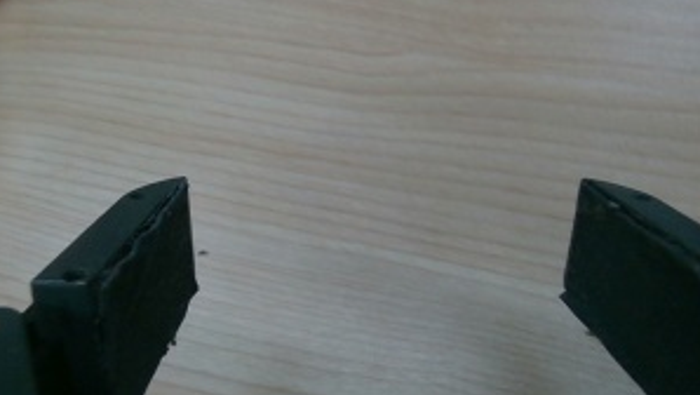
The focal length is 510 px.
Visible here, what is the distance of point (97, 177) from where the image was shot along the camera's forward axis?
0.161 m

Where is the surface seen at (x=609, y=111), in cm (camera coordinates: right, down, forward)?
(8.1, -2.7, 16.0)

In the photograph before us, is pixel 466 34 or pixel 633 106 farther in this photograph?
pixel 466 34

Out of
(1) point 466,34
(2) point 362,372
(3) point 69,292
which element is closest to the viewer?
(3) point 69,292

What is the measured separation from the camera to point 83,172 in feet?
0.535

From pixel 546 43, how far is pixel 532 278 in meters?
0.088

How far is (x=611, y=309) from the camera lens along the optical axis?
0.276 ft

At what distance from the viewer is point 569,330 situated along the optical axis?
0.127 m

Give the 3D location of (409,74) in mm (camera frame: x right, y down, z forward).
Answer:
(21, -42, 174)

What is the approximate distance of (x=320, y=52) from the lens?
18.3 centimetres

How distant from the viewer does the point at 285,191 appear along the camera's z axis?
153 millimetres

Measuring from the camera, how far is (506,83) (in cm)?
16.9

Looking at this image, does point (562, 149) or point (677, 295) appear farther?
point (562, 149)

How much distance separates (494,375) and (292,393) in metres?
0.048

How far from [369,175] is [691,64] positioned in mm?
113

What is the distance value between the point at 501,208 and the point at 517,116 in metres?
0.034

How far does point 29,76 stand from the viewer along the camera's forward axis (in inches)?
7.43

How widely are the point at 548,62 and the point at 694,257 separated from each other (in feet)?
0.390

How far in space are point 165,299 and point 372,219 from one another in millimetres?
75

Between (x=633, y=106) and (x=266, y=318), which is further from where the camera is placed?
(x=633, y=106)

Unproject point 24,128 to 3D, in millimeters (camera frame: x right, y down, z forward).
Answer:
(-115, -24, 175)

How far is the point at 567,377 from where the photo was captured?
122 millimetres

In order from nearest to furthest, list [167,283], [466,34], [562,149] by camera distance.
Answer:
[167,283], [562,149], [466,34]
